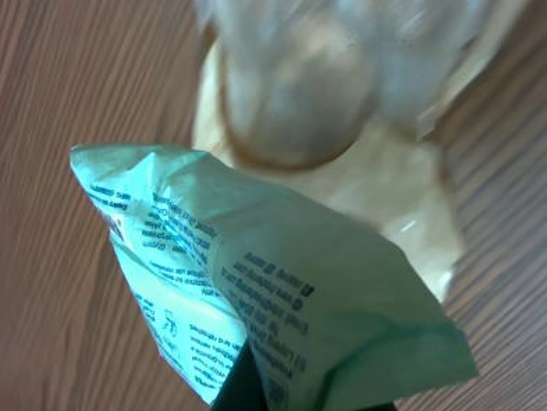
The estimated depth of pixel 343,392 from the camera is 6.6 cm.
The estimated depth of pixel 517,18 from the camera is 17.1 cm.
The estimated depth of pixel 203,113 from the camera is 23.1 cm.
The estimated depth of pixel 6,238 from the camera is 32.8 cm.
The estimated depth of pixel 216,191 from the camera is 9.8 cm.
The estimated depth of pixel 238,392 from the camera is 6.9 cm.
